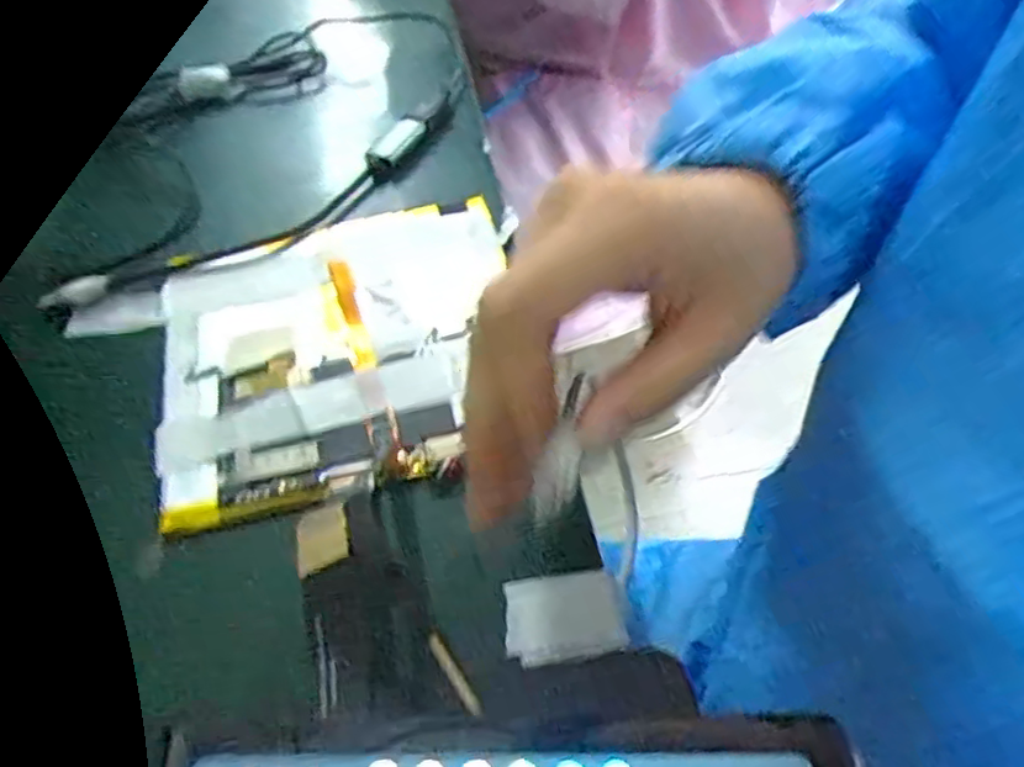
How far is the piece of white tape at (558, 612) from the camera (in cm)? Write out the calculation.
Opposite edges: (505, 627), (625, 608)
Actual span ≈ 3.4 cm
Span in the image = √((625 − 505)² + (627 − 608)²) = 121 px
Focal length ≈ 780 px
Distance = focal length × actual span / span in the image = 780 × 3.4 / 121 = 21.9 cm
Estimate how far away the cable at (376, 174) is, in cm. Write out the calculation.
Opposite edges: (51, 317), (451, 116)
Actual span ≈ 19.0 cm
Span in the image = √((451 − 51)² + (317 − 116)²) = 448 px
Distance = focal length × actual span / span in the image = 780 × 19.0 / 448 = 33.1 cm
